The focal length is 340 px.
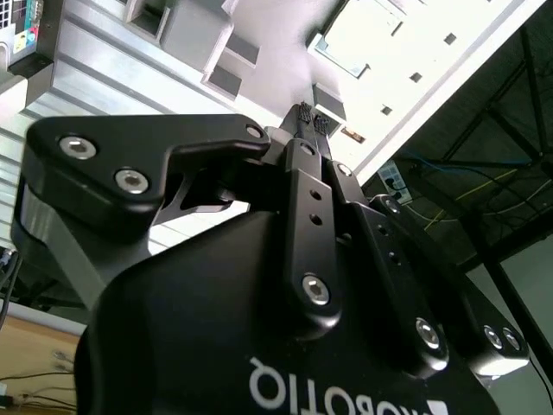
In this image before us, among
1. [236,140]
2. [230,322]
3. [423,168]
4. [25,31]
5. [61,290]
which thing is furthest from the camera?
[61,290]

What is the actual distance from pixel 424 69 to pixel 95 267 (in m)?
0.332

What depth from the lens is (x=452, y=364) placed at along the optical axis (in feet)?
0.283

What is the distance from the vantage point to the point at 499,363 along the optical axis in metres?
0.090

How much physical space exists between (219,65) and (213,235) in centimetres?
26.1

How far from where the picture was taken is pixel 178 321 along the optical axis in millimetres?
60

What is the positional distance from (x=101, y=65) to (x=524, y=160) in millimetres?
1514

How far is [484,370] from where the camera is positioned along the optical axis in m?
0.092

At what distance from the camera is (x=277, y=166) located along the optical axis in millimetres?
124

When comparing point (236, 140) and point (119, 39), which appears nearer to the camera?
point (236, 140)

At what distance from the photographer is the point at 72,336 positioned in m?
0.931

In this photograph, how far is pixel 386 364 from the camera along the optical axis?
0.247 feet

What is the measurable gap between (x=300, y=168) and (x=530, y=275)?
1.362m

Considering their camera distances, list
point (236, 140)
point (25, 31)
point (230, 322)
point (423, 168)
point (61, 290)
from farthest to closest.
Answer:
point (61, 290) > point (423, 168) > point (25, 31) > point (236, 140) > point (230, 322)

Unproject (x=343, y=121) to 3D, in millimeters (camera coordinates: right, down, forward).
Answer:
(61, -75, 303)

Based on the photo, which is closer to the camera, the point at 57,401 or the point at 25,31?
the point at 25,31

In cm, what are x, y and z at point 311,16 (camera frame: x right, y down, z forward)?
(3.1, -15.7, 28.2)

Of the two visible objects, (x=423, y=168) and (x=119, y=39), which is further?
(x=423, y=168)

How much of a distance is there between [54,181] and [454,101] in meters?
1.349

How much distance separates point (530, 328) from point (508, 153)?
25.37 inches

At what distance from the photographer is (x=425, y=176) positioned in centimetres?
136.7

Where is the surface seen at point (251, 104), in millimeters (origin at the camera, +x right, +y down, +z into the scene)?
(-23, -98, 328)

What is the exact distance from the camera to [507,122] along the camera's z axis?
110.5 cm
